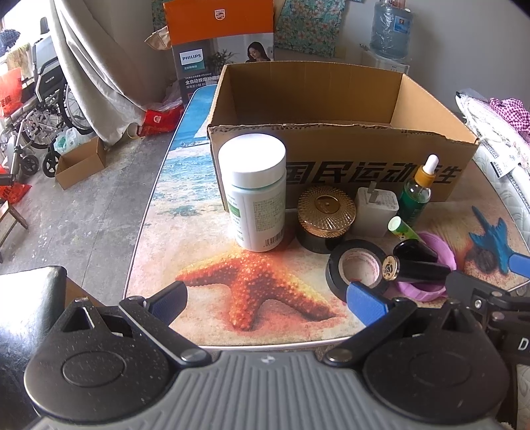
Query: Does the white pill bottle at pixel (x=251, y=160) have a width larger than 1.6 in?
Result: Yes.
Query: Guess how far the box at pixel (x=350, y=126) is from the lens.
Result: 8 in.
